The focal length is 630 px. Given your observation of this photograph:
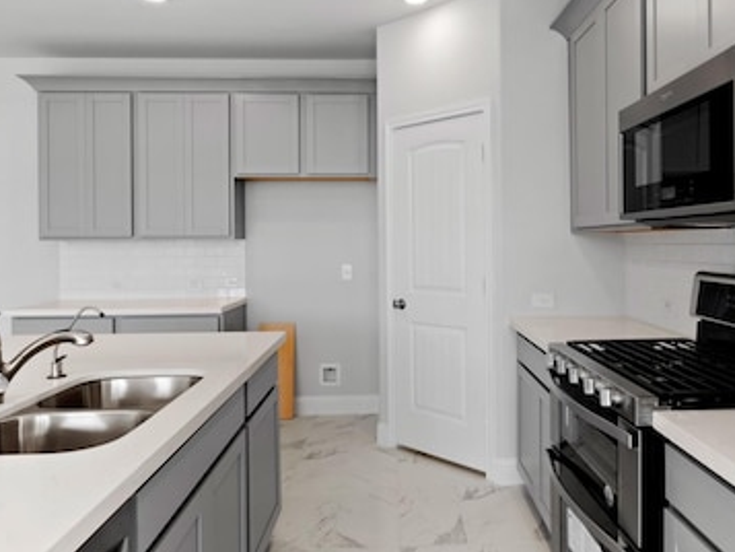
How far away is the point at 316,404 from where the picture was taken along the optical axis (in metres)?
4.74

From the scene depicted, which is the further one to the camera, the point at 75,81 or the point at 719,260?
the point at 75,81

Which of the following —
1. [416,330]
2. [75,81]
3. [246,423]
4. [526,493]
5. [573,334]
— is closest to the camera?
[246,423]

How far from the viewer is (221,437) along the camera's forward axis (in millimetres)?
1840

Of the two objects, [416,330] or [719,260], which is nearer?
[719,260]

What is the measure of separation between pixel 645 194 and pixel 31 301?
14.3 ft

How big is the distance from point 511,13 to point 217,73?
2.41 metres

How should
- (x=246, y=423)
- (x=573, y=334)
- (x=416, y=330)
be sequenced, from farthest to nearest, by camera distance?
(x=416, y=330) > (x=573, y=334) > (x=246, y=423)

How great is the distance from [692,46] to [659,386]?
99 cm

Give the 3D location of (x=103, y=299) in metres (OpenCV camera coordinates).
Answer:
(-1.83, 0.15, 4.68)

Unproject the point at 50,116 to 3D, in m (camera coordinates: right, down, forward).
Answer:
(-2.11, -1.09, 4.43)

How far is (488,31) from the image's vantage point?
10.4 ft

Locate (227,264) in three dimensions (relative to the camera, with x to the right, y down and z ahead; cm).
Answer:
(-100, -10, 474)

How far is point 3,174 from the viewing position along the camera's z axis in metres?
4.79

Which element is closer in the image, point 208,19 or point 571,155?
point 571,155

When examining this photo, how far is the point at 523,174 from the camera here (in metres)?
3.14

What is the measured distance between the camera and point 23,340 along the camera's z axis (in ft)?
8.97

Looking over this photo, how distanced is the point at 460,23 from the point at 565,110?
77cm

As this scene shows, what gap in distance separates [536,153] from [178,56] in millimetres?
2851

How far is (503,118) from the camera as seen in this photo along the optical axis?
10.2 feet

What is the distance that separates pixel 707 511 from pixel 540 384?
1.37 m

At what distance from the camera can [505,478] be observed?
10.6 ft

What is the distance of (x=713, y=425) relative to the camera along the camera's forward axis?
127 cm
